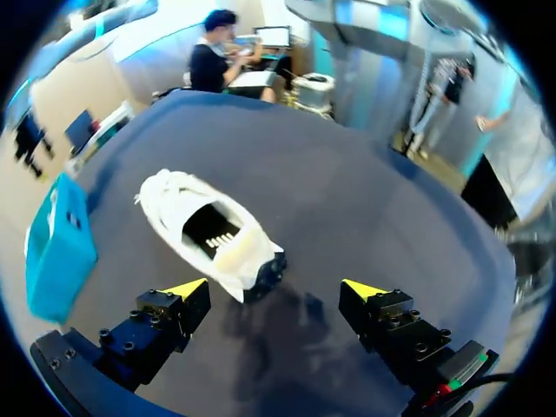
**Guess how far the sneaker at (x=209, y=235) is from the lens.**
23.2 cm

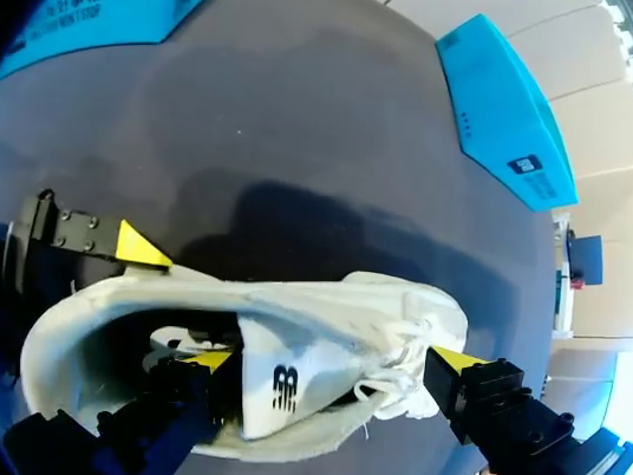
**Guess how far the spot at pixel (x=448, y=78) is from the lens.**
33.9 cm

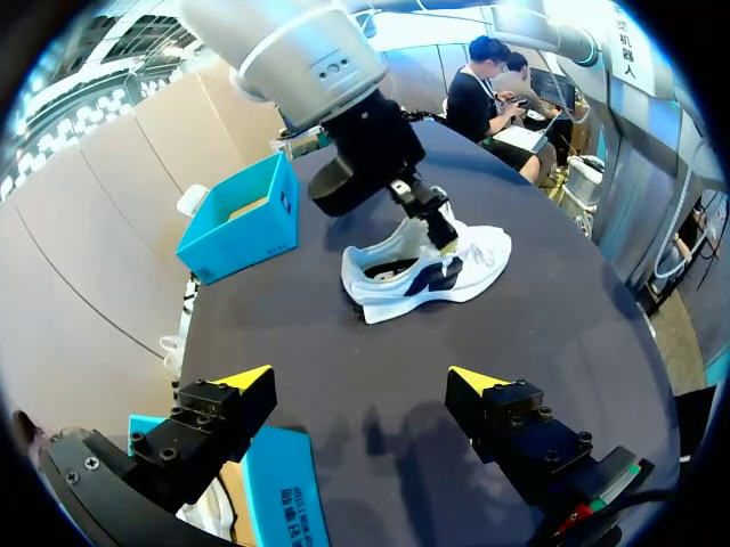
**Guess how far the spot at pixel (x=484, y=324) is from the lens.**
33.0 cm

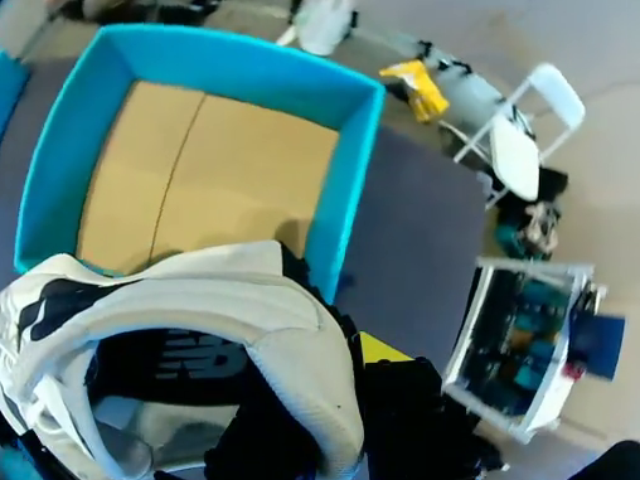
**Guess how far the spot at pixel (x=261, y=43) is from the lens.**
20.9 cm

